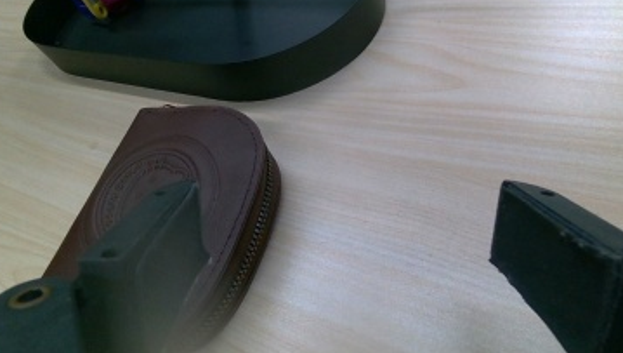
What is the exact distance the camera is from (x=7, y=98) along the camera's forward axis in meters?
0.30

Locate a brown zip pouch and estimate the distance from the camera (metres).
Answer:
(217,157), 0.163 metres

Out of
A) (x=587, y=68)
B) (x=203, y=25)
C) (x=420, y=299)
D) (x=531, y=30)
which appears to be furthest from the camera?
(x=203, y=25)

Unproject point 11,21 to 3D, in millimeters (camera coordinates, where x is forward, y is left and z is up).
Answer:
(378, 302, 156)

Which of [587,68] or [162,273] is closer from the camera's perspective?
[162,273]

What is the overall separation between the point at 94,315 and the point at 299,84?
0.17 m

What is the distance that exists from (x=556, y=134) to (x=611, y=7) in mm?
91

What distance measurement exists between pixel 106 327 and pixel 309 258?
10.3 cm

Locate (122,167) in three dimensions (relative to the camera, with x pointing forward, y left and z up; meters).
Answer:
(0.174, 0.087, 0.004)

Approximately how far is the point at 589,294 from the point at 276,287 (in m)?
0.11

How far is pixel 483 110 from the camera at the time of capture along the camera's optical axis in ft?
0.59

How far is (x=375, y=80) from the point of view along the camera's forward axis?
20.8 centimetres

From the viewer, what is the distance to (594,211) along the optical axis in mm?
143

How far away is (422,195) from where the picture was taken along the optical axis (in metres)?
0.17

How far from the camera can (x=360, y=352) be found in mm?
137

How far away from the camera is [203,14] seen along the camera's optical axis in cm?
28.7

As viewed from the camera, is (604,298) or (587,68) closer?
(604,298)

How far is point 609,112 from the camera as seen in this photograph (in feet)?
0.54
